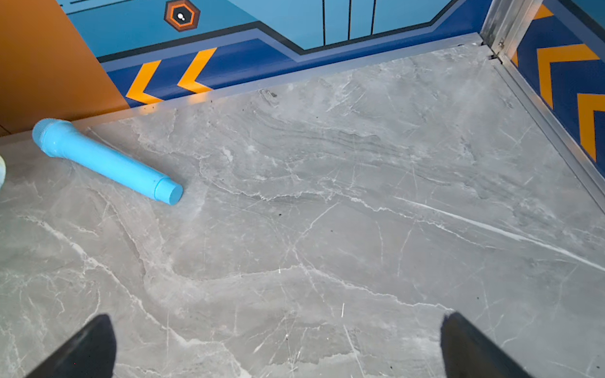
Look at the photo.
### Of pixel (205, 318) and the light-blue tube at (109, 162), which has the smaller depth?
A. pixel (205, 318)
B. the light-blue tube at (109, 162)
A

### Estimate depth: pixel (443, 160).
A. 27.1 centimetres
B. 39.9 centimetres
B

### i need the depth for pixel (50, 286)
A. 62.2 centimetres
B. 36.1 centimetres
B

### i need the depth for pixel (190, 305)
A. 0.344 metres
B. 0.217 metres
A

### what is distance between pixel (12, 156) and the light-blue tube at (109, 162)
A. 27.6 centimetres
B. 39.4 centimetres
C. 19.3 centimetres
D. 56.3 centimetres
C

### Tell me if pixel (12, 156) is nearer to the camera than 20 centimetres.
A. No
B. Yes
A

